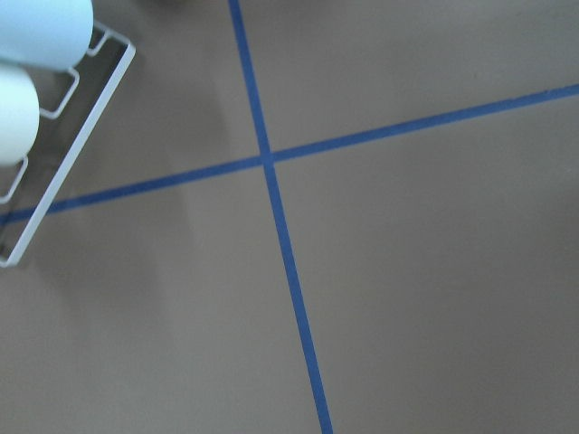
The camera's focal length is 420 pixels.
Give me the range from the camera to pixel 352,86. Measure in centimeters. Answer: 39.3 centimeters
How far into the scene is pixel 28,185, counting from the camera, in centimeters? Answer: 38.7 centimeters
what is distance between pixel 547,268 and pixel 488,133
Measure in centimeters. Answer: 13.5 centimeters
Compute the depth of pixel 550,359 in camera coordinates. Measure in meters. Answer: 0.378 meters
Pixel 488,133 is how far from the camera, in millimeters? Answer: 390 millimeters
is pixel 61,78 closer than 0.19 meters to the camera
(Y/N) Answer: N
